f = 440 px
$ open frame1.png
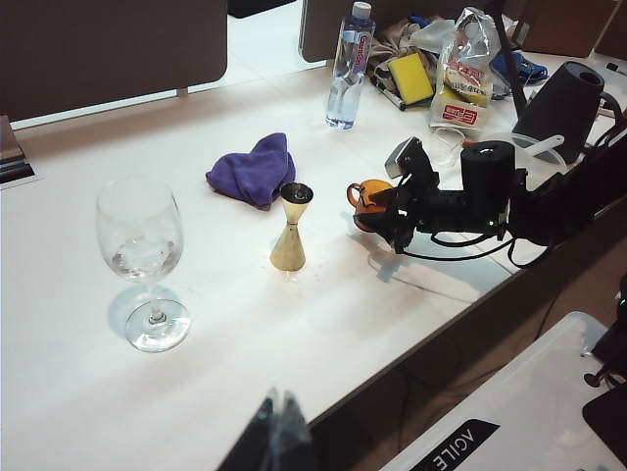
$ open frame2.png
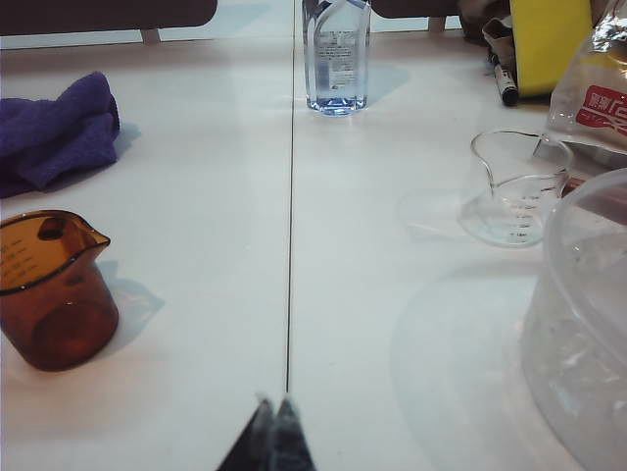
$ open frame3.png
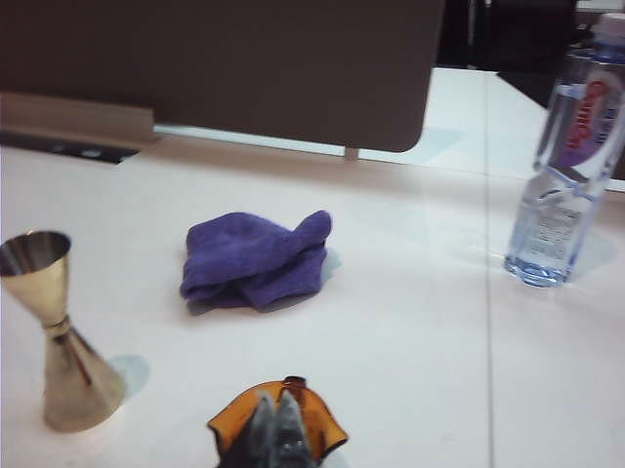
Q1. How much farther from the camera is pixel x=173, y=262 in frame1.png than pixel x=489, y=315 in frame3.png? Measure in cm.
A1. 6.3 centimetres.

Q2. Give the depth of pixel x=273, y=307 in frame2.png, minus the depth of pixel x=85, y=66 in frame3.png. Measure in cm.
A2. -48.2 centimetres.

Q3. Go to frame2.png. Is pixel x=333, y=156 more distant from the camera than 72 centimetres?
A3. No.

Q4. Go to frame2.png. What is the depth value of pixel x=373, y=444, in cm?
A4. 19.4 centimetres.

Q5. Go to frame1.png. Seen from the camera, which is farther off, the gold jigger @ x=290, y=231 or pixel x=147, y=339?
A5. The gold jigger @ x=290, y=231.

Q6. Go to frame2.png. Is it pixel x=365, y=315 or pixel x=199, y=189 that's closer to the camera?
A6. Pixel x=365, y=315.

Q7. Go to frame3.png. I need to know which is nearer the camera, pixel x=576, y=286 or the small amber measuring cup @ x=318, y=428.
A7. The small amber measuring cup @ x=318, y=428.

